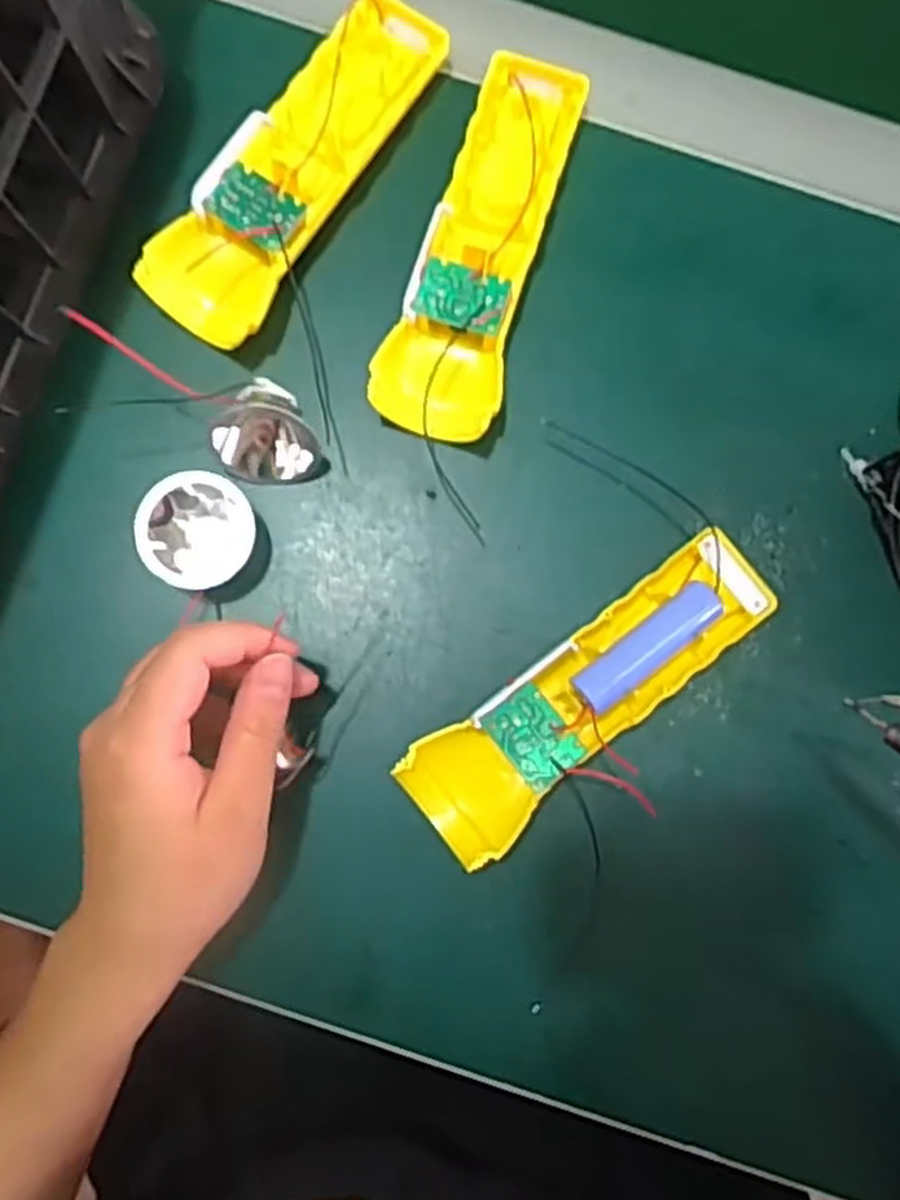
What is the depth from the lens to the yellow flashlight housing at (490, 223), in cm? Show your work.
Opposite edges: (537, 59), (418, 436)
Actual size parallel to the image plane ~ 16.4 cm
Apparent size = sqrt((537 - 418)**2 + (436 - 59)**2) = 395 px
Focal length ~ 880 px
Depth = focal length * actual size / apparent size = 880 * 16.4 / 395 = 36.5 cm
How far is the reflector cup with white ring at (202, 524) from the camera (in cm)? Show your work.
Opposite edges: (133, 531), (257, 531)
Actual size parallel to the image plane ~ 5.0 cm
Apparent size = 257 - 133 = 124 px
Depth = focal length * actual size / apparent size = 880 * 5.0 / 124 = 35.5 cm
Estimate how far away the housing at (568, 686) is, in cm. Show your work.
Opposite edges: (426, 820), (755, 569)
Actual size parallel to the image plane ~ 16.6 cm
Apparent size = sqrt((755 - 426)**2 + (820 - 569)**2) = 414 px
Depth = focal length * actual size / apparent size = 880 * 16.6 / 414 = 35.3 cm
